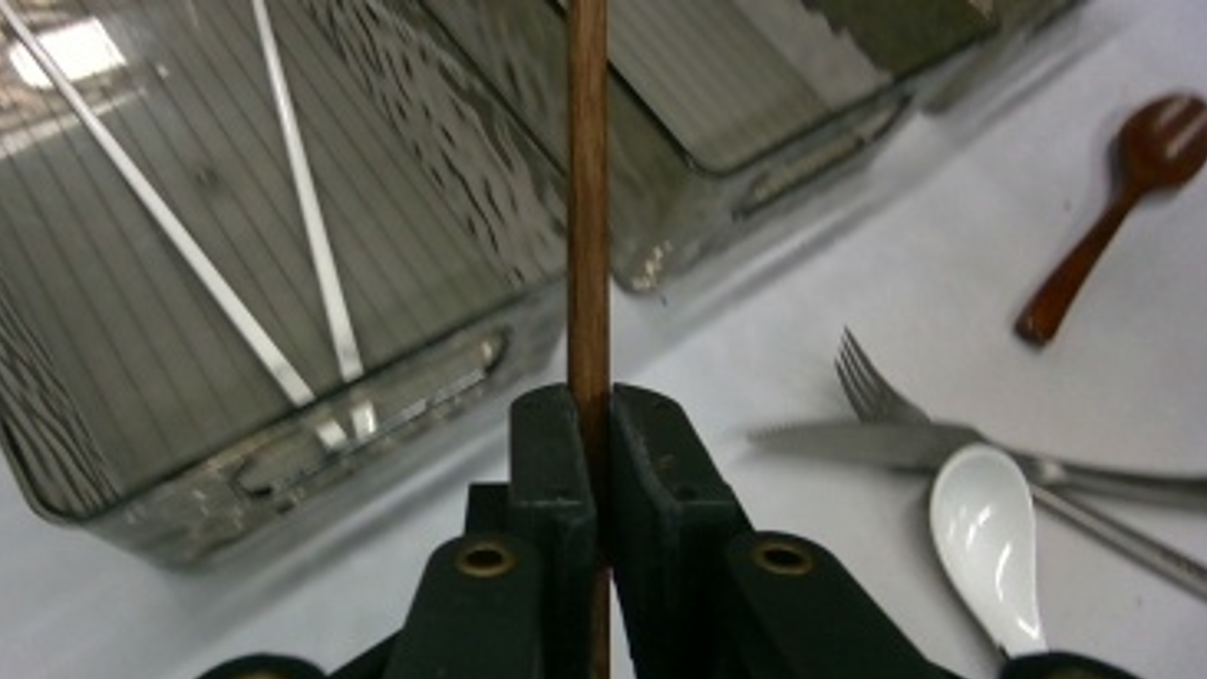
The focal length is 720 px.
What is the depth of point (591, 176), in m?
0.087
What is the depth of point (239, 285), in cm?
25.4
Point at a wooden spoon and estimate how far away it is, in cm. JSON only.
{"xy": [1169, 130], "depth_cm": 34.0}
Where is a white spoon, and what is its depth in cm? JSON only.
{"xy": [981, 502], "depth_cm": 25.5}
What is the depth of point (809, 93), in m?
0.336
